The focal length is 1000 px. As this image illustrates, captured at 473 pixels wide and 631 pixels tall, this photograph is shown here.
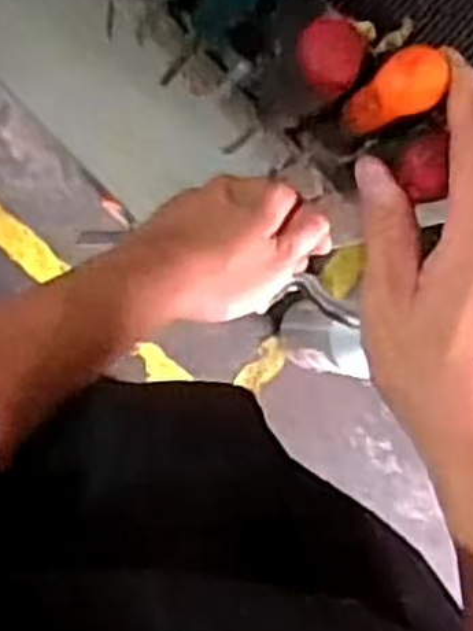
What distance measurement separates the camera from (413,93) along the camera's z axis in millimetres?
376

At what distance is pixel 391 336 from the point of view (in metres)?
0.382

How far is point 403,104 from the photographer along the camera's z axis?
0.380 m

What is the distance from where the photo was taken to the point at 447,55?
0.382 m

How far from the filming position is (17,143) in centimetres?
137.2

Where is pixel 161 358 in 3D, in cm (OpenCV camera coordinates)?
(-10.7, 6.1, 141.5)

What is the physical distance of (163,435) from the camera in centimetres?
41.7

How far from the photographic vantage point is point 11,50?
1.095 meters

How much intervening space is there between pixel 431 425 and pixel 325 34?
0.153 m

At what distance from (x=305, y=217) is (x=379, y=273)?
0.159 meters

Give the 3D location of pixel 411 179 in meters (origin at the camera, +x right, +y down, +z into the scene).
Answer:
(0.068, -0.053, 0.392)

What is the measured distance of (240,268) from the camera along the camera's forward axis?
0.501 meters

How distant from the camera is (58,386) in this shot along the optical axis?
1.377 ft

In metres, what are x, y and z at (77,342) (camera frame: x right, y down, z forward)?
(-0.068, 0.011, 0.425)
